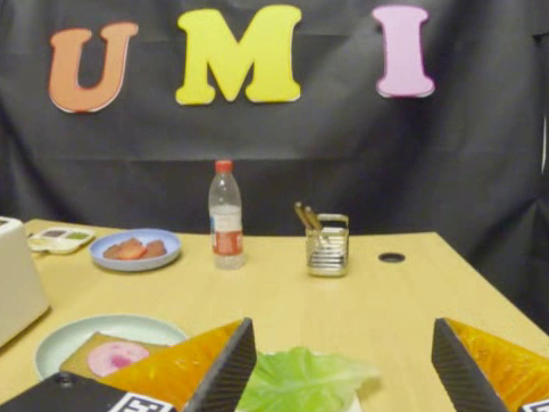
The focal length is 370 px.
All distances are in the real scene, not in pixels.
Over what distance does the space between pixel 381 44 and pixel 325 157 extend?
39.6cm

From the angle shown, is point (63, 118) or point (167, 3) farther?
point (63, 118)

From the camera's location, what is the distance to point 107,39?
3.069 feet

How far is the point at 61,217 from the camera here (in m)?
1.043

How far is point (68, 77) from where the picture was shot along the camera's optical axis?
954mm

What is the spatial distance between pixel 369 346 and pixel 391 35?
89.5 cm

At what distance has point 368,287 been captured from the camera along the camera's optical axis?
0.599 meters

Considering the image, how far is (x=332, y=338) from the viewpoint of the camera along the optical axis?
454 mm

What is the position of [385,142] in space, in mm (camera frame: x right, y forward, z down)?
(305, 963, -198)

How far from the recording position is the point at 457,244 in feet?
3.267

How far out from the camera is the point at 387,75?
2.975ft

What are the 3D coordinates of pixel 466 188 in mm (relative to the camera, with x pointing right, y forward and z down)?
(547, 949, -48)

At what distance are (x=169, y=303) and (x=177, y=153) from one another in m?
0.565

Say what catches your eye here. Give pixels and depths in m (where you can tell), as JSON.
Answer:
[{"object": "metal utensil holder", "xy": [326, 246], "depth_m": 0.669}, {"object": "pink ham round", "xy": [118, 357], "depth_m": 0.362}, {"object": "wooden table", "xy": [349, 289], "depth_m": 0.597}, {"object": "pale green plate", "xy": [76, 336]}, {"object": "small tray", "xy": [61, 239], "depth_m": 0.804}, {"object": "plastic bottle", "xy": [225, 215], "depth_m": 0.693}]

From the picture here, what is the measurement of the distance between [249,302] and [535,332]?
17.06 inches

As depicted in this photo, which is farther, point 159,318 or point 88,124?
point 88,124

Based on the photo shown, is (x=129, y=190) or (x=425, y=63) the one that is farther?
(x=129, y=190)

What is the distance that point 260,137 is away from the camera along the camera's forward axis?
0.986 m
